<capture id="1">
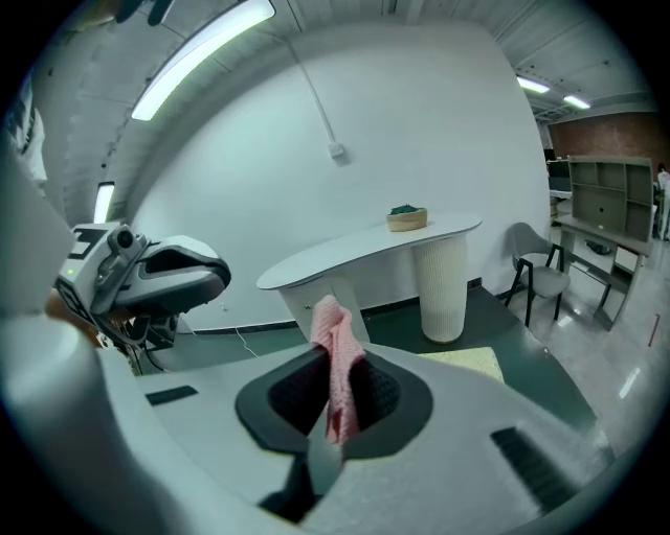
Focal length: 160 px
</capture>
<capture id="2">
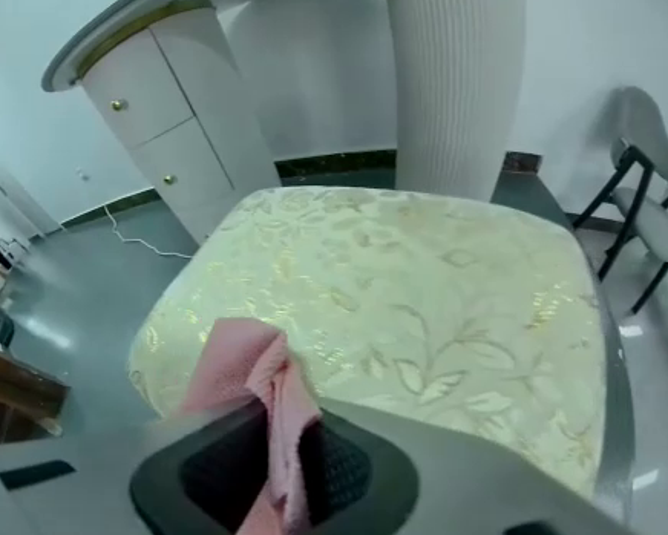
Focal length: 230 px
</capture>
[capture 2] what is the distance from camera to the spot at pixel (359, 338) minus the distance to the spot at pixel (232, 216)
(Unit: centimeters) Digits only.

-9.1

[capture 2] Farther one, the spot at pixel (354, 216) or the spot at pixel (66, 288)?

spot at pixel (66, 288)

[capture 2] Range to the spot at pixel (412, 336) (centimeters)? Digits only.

12.4

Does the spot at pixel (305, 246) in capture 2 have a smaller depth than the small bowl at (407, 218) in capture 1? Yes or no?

yes

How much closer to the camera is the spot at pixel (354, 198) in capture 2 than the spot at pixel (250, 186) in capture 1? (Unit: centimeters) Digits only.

90.2

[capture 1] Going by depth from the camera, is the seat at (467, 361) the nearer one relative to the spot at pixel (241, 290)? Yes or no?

yes

